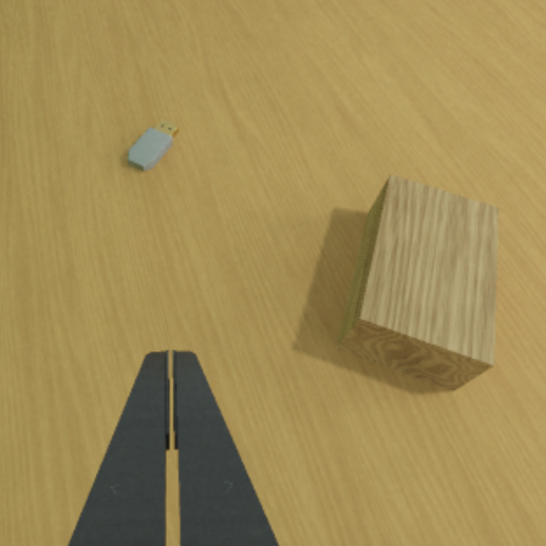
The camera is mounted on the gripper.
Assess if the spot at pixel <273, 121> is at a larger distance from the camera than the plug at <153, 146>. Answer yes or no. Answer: Yes.
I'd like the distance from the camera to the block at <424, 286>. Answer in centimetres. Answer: 22.0cm, roughly.
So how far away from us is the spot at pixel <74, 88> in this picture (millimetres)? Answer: Around 295mm.
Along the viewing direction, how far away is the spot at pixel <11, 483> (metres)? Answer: Maybe 0.157m.
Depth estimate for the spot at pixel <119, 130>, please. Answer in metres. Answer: Approximately 0.281m.
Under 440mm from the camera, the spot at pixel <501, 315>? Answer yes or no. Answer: Yes.
